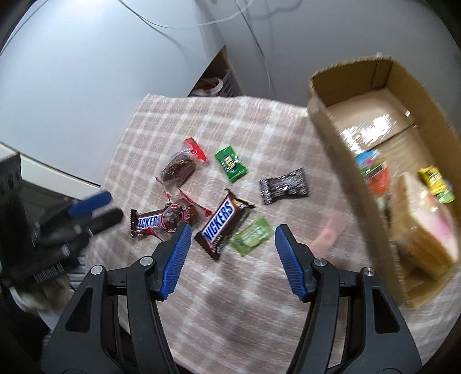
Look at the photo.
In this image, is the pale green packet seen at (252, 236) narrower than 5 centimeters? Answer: Yes.
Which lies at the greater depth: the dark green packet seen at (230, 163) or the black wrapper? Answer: The dark green packet.
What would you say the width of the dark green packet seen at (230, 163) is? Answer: Approximately 2.3 centimeters.
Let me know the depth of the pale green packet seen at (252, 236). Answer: Approximately 17.9 centimeters.
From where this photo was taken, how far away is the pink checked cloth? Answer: Approximately 16.4 centimeters.
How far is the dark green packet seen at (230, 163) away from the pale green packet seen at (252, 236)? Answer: Approximately 8.8 centimeters.
